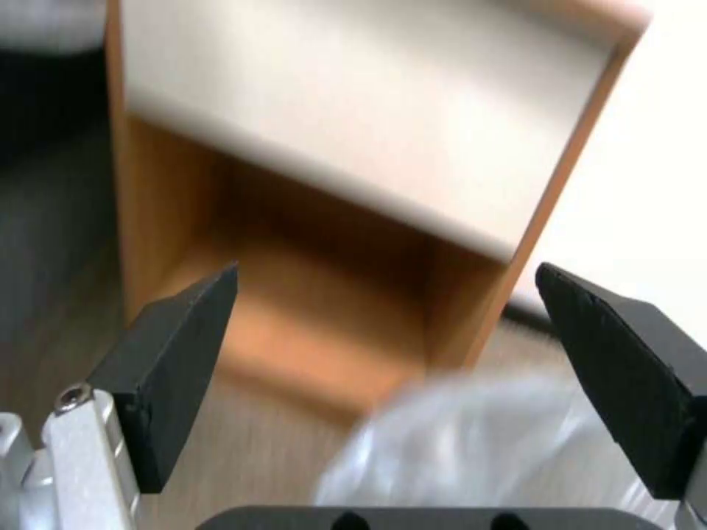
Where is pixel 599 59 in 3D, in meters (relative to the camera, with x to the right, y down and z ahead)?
(0.174, -0.109, 0.252)

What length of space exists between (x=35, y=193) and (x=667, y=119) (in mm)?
861

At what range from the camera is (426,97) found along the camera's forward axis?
0.903 feet

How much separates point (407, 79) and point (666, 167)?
58.6 cm

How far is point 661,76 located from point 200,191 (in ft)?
2.321

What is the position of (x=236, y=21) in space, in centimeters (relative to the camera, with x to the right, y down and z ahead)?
(-8.8, -13.6, 26.5)

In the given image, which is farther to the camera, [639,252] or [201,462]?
[639,252]

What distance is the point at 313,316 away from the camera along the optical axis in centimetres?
52.1

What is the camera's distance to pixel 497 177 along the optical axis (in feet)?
0.972

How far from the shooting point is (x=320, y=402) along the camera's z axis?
45.4 centimetres

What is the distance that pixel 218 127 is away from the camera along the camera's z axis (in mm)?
302

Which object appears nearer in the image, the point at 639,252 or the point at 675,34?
the point at 675,34

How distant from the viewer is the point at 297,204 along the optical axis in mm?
653

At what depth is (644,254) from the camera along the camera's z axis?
66.7 centimetres

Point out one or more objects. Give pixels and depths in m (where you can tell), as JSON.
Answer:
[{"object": "table", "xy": [354, 140], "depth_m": 0.295}, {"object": "garbage bag", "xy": [471, 443]}]

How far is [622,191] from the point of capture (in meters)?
0.622

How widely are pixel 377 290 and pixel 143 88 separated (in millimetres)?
394

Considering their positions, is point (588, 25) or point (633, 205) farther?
point (633, 205)
